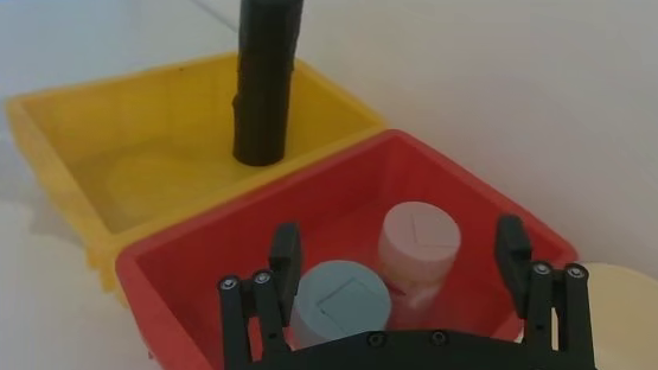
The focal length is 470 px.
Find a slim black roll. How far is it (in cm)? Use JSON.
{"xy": [272, 6], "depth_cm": 33.6}
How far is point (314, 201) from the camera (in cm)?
34.2
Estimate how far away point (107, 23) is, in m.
0.58
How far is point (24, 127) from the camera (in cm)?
30.9
